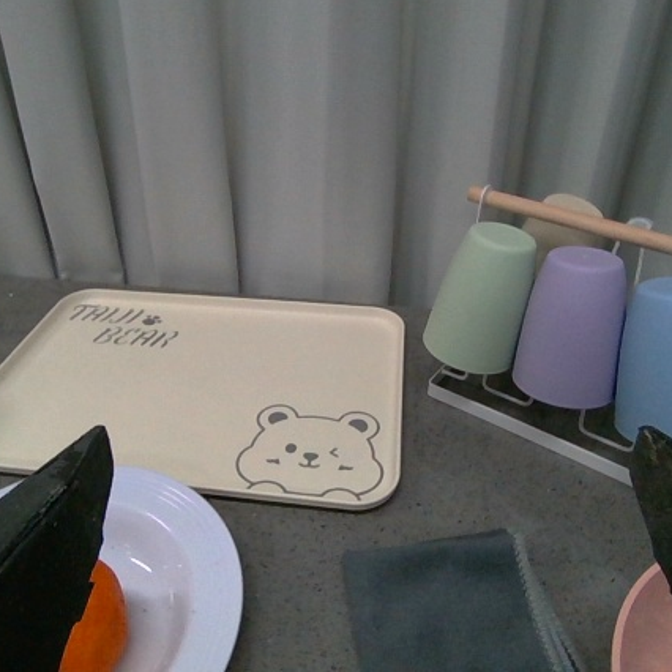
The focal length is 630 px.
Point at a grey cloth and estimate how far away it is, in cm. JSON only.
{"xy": [445, 604], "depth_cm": 38.8}
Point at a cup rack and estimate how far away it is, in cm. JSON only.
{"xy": [589, 439], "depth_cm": 51.2}
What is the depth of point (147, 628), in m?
0.379
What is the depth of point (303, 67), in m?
0.592
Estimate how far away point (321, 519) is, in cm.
45.9
